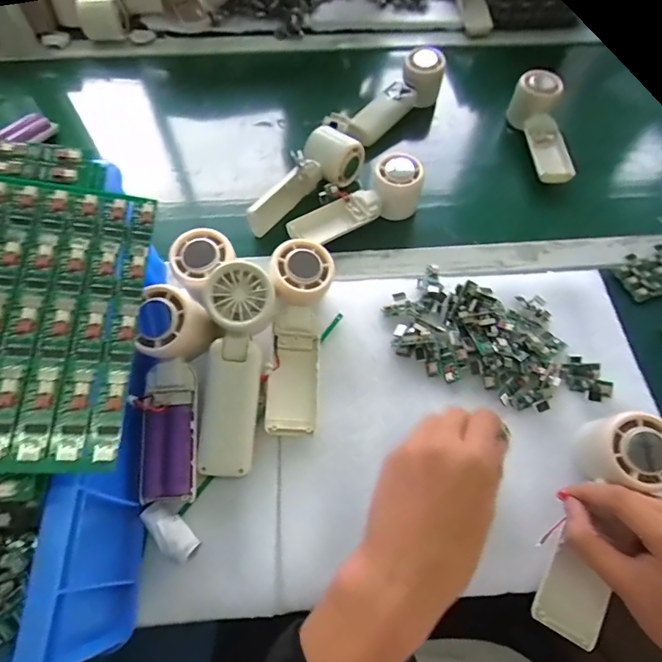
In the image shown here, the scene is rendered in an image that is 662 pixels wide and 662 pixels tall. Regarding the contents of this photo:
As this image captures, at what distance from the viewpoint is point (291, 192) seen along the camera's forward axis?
516 millimetres

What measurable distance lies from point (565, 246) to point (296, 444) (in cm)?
37.8

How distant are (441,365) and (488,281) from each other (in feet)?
0.336

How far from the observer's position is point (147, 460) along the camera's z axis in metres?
0.329

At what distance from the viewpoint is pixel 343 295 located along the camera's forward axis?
1.433 feet

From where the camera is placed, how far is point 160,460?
0.329 m

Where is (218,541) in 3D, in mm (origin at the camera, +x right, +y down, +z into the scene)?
(-85, 158, 328)

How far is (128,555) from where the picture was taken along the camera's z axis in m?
0.315

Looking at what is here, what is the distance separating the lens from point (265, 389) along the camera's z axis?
358mm

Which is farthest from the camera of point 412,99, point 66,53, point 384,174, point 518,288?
point 66,53

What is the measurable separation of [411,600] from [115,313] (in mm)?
223

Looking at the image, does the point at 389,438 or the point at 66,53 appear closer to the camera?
the point at 389,438

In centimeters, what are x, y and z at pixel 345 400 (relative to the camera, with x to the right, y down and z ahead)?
(1.2, 6.0, 37.5)

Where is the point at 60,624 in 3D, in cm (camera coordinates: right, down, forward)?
(-13.8, 14.9, 22.2)

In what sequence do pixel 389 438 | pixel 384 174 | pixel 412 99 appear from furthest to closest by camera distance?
pixel 412 99
pixel 384 174
pixel 389 438

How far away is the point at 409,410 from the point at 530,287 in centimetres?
17.6

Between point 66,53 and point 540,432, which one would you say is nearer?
point 540,432

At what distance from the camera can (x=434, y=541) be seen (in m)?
0.239

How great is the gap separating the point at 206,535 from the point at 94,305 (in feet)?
0.644

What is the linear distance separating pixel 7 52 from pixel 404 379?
0.775 meters

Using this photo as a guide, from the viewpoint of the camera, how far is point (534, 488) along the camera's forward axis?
0.348m

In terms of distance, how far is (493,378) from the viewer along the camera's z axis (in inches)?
14.96

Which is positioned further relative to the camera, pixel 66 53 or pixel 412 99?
pixel 66 53
